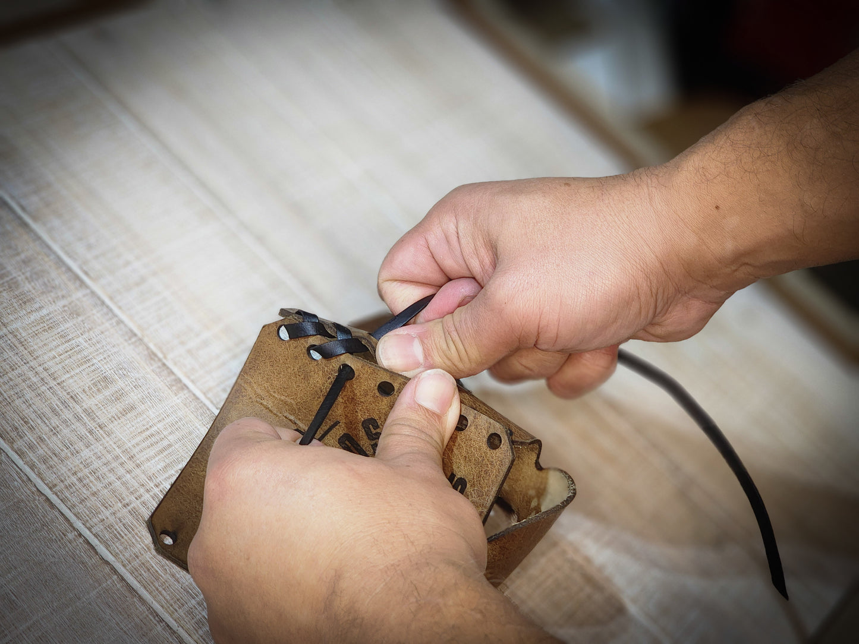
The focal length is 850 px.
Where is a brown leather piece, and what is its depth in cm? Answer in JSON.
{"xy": [357, 429], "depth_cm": 27.3}
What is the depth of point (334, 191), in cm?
36.4
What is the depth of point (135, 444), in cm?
27.6
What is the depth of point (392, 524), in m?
0.220
